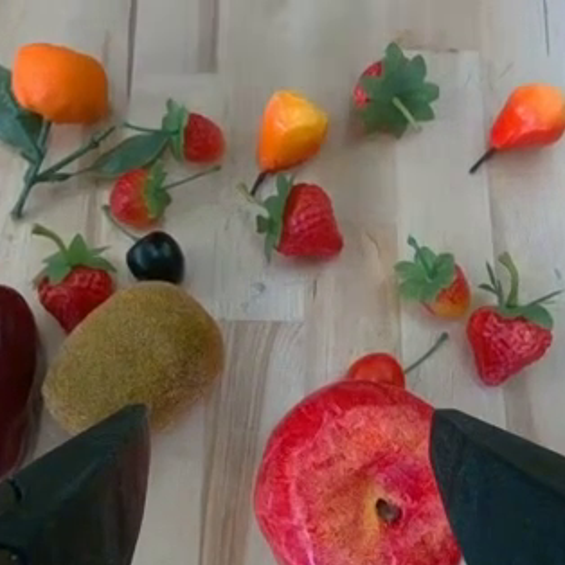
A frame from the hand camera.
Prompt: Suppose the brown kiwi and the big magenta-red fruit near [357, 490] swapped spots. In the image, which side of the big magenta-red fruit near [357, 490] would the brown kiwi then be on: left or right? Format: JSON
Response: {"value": "right"}

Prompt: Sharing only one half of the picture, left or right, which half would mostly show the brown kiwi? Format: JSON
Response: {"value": "left"}

